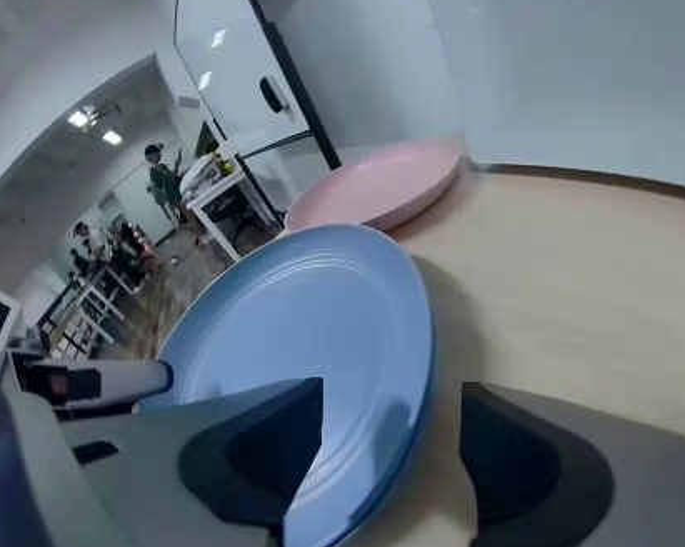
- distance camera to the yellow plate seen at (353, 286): Can't see any yellow plate
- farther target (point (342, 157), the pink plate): Point (342, 157)
